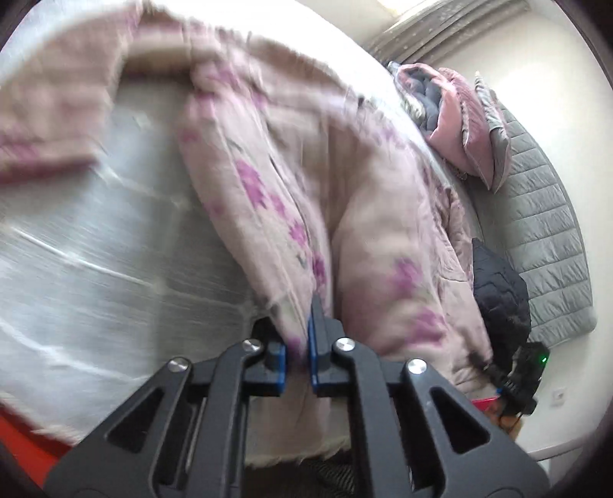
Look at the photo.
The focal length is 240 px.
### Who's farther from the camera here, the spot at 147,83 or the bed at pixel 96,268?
The spot at 147,83

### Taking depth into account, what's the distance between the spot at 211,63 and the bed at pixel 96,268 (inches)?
Approximately 8.7 inches

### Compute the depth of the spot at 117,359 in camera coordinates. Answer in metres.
Approximately 0.115 metres

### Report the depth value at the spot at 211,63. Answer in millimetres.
Approximately 182 millimetres

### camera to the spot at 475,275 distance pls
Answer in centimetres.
Approximately 61.8 centimetres

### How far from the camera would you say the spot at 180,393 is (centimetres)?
Approximately 5.1 centimetres

